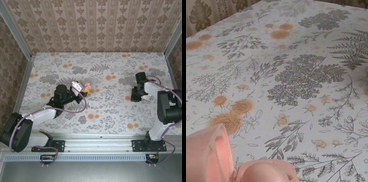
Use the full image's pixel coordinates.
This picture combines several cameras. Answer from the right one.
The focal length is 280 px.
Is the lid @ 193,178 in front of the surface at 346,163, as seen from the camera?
yes
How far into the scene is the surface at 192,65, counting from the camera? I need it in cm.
50.9 centimeters
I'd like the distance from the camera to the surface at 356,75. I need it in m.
0.449 meters
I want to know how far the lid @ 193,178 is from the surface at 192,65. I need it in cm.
47.5 centimeters
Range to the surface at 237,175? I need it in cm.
7.6 centimeters
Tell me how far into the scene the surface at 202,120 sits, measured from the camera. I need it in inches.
14.9 inches
